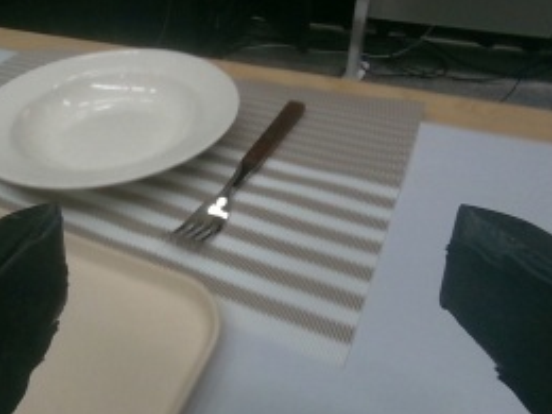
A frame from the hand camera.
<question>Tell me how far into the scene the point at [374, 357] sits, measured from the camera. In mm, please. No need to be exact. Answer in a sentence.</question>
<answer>From the lens, the point at [374, 357] is about 240 mm away.</answer>
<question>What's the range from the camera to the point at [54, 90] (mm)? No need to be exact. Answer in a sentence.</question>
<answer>In camera coordinates, the point at [54, 90] has a depth of 388 mm.</answer>
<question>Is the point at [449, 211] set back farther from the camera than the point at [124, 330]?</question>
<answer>yes</answer>
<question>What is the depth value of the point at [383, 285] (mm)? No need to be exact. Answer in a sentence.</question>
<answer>Relative to the camera, the point at [383, 285] sits at a depth of 275 mm.</answer>
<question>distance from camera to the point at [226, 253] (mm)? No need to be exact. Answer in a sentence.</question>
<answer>The distance between the lens and the point at [226, 253] is 286 mm.</answer>
